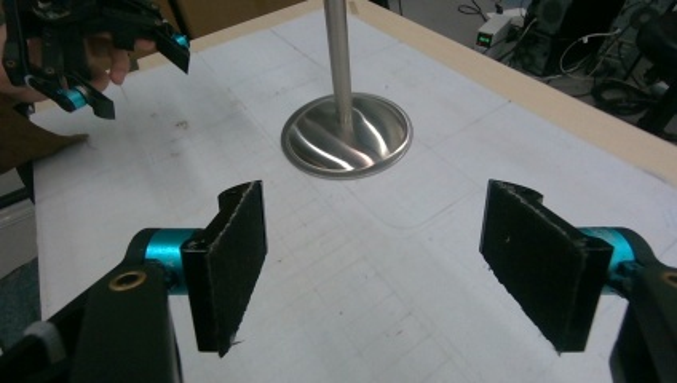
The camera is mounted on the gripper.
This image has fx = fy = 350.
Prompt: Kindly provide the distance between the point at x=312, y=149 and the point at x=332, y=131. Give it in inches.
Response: The 3D distance between the point at x=312, y=149 and the point at x=332, y=131 comes to 1.3in.

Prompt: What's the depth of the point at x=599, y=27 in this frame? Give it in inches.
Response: The point at x=599, y=27 is at a depth of 57.9in.

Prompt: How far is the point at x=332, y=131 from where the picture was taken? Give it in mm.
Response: The distance between the lens and the point at x=332, y=131 is 386mm.

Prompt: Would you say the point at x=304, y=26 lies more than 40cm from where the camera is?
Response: yes

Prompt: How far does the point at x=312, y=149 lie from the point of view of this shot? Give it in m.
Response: In camera coordinates, the point at x=312, y=149 has a depth of 0.375m.

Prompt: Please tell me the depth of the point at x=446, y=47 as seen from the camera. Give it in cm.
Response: From the lens, the point at x=446, y=47 is about 53.2cm away.

